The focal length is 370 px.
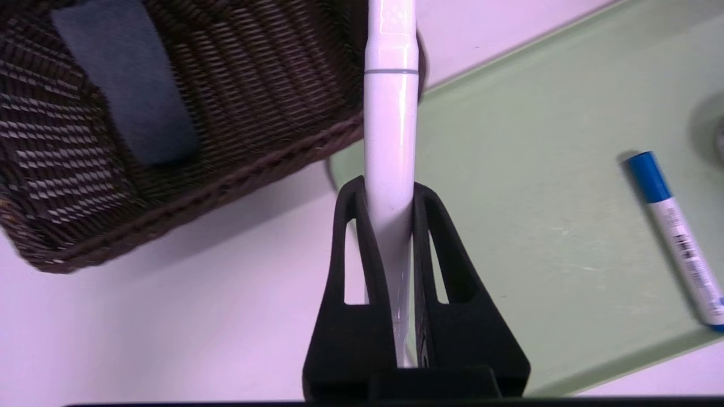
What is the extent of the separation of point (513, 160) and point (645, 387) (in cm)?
20.8

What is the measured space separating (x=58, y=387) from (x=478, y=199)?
1.426 ft

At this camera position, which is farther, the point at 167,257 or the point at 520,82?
the point at 167,257

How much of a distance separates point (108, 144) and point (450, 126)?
30.1cm

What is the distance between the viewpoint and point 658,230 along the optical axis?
11.33 inches

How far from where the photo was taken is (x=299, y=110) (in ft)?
1.041

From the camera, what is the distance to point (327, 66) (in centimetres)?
31.5

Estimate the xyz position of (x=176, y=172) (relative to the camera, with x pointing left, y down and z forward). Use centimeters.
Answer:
(16.7, -3.0, 32.8)

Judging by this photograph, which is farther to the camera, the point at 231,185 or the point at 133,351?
the point at 133,351

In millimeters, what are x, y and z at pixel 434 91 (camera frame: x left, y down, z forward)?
(-62, -98, 310)

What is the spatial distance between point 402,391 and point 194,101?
1.081ft

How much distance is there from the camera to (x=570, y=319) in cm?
29.4

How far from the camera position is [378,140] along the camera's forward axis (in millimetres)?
122

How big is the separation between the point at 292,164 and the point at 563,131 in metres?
0.224

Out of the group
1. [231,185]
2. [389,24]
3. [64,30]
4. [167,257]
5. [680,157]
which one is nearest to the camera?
[389,24]

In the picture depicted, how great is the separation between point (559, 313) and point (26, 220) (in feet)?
1.305

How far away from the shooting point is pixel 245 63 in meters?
0.323

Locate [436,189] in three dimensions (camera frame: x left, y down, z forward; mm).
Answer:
(-64, -14, 310)

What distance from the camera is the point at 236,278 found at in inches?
13.03

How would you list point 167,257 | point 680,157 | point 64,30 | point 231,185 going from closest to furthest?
point 231,185 < point 64,30 < point 680,157 < point 167,257

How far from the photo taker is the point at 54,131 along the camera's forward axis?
286mm

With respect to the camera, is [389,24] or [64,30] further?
[64,30]

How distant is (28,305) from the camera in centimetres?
35.7
